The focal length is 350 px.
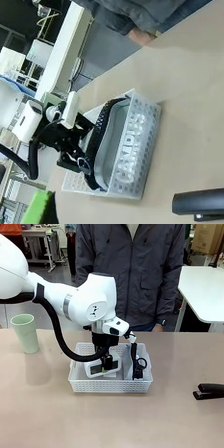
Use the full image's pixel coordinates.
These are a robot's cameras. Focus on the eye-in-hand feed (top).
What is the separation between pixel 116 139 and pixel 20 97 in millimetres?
218

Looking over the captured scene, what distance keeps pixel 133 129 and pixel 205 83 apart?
16.4 cm

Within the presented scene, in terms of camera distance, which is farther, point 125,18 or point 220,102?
point 125,18

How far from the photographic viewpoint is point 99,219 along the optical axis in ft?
2.526

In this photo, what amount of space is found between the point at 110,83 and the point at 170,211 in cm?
56.8

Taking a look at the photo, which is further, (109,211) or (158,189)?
(109,211)

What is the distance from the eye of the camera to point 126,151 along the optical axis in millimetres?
645

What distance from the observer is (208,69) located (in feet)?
1.930

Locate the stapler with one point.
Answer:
(210,202)

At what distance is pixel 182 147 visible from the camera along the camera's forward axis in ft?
1.914

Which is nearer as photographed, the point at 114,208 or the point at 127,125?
the point at 127,125

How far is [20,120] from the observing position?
685mm

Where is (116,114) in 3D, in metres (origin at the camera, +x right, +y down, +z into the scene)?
(0.009, 0.006, 0.686)

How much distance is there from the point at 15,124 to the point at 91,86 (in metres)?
0.544

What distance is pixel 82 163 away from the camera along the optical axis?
65.7 cm

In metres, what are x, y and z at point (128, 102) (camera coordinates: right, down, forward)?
(0.033, -0.019, 0.697)

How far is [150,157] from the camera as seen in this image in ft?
2.170

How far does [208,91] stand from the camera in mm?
570
